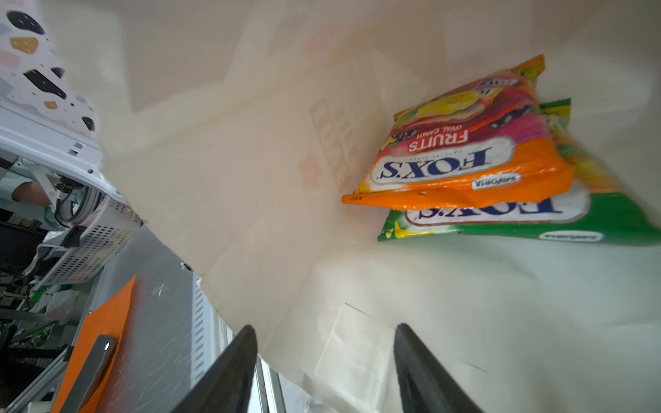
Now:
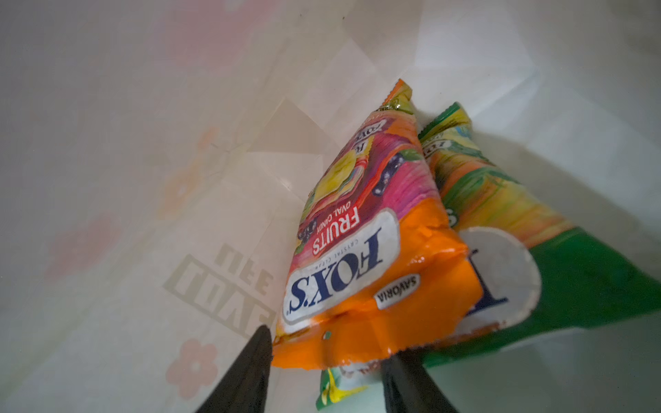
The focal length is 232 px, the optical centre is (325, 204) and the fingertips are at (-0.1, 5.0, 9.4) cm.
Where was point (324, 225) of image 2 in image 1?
[427, 134]
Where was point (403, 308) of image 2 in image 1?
[496, 191]
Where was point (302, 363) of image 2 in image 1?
[391, 205]
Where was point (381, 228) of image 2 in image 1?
[491, 147]
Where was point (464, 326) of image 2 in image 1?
[526, 217]
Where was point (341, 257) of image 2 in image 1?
[440, 158]
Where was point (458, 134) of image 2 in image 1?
[558, 122]
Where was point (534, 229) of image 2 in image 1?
[598, 185]
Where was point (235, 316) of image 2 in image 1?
[333, 161]
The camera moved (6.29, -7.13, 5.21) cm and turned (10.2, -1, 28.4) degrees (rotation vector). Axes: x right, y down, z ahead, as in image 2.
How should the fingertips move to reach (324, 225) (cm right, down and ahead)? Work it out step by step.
Same point in image 1: (427, 134)
Lens distortion: small
Corrected for the turn = (427, 134) rotated by (-10.2, 1, -28.4) degrees = (392, 137)
Shift in y = 137 − 225 = -88 px
Pixels from centre = 137 − 204 = -67 px
Depth = (focal length × move down − pixels from centre × move ahead) / shift = (232 × (-7.13) − (-67) × 5.21) / (-88) = (-1654.16 − (-349.07)) / (-88) = -1305.09 / (-88) = 14.8 cm
Right of the camera = (x − centre x) × depth / focal length = (324 − 325) × 14.8 / 232 = -0.1 cm
Down from the camera = (y − centre y) × depth / focal length = (225 − 204) × 14.8 / 232 = 1.3 cm
From the fingertips = (right, down, depth) − fingertips = (-0.1, 1.3, 14.8) − (-0.1, 5.0, 9.4) = (0.0, -3.7, 5.4) cm
If I closed now, would that point be between the fingertips? no
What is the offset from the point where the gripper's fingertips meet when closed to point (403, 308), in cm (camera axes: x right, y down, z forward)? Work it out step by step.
Same point in image 1: (496, 191)
Lens distortion: small
Corrected for the turn = (496, 191) rotated by (-10.2, 1, -28.4) degrees = (481, 151)
Shift in y = 151 − 308 = -157 px
Pixels from centre = 151 − 204 = -53 px
Depth = (focal length × move down − pixels from centre × move ahead) / shift = (232 × (-7.13) − (-53) × 5.21) / (-157) = (-1654.16 − (-276.13)) / (-157) = -1378.03 / (-157) = 8.8 cm
Right of the camera ≈ 3.0 cm
Down from the camera ≈ 3.7 cm
From the fingertips = (right, down, depth) − fingertips = (3.0, 3.7, 8.8) − (-0.1, 5.0, 9.4) = (3.1, -1.3, -0.6) cm
If I closed now, would that point be between the fingertips? maybe
